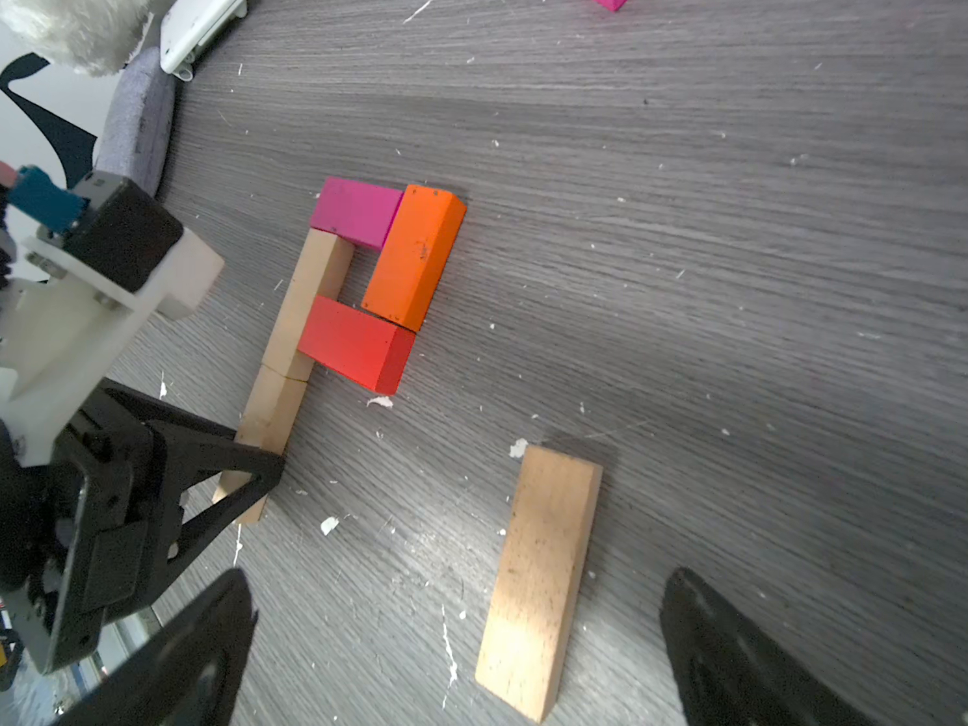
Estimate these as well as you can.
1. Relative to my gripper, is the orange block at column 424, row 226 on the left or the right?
Left
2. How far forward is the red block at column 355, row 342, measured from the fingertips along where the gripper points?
~12.1cm
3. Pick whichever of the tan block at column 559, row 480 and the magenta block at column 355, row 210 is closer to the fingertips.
The tan block
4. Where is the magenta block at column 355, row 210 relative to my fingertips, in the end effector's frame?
Left: 5.9cm; up: 4.3cm; forward: 16.7cm
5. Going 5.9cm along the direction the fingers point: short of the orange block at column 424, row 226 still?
Yes
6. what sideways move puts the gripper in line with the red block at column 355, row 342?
Left: 5.3cm
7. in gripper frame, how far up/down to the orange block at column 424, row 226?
Up: 4.2cm
